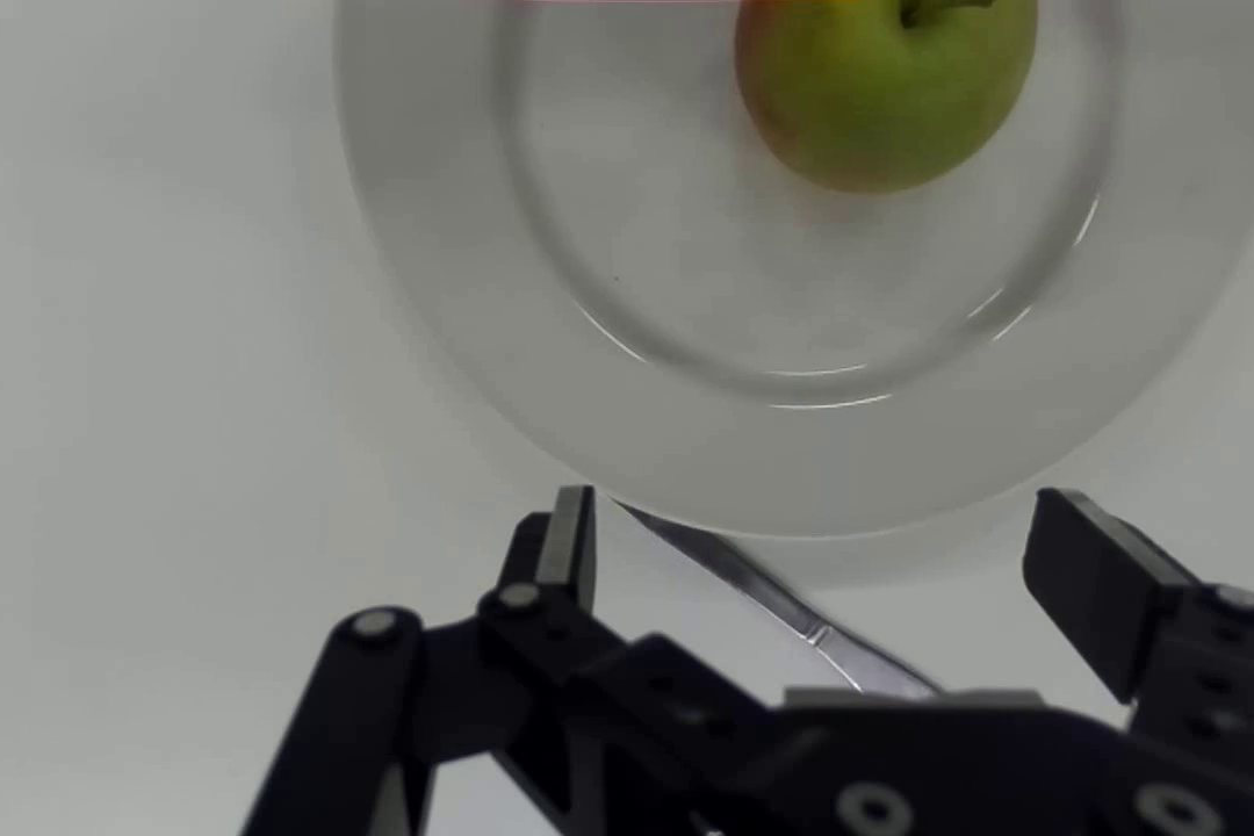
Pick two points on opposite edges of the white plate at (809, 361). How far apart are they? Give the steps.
Real size ≈ 23.4 cm
Opposite edges: (391, 268), (1230, 268)
Size in the image = 1230 - 391 = 839 px
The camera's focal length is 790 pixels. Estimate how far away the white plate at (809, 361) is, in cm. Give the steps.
Distance from the camera = focal length · real size / size in the image = 790 · 23.4 / 839 = 22.0 cm
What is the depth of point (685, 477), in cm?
22.8
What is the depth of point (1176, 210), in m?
0.23
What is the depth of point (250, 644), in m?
0.26
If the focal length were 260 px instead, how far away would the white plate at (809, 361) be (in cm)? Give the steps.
Distance from the camera = focal length · real size / size in the image = 260 · 23.4 / 839 = 7.3 cm
